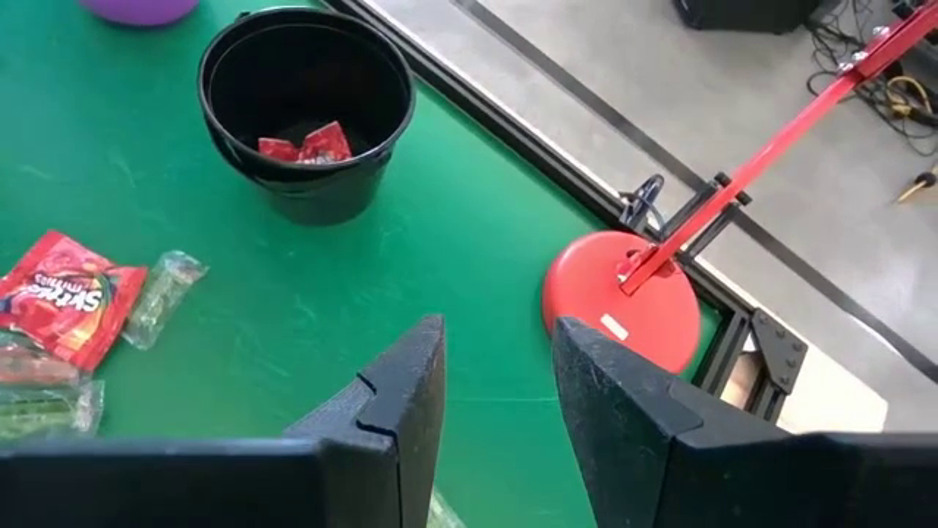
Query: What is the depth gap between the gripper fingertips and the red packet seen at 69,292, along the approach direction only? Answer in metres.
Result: 0.210 m
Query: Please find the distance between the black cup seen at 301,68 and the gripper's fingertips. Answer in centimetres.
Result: 37.1 cm
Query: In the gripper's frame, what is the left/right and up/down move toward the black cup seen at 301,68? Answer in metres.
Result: left by 0.150 m, up by 0.066 m
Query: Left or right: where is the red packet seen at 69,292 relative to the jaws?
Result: left
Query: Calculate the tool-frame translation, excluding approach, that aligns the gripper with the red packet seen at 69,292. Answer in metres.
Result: left by 0.293 m, down by 0.084 m
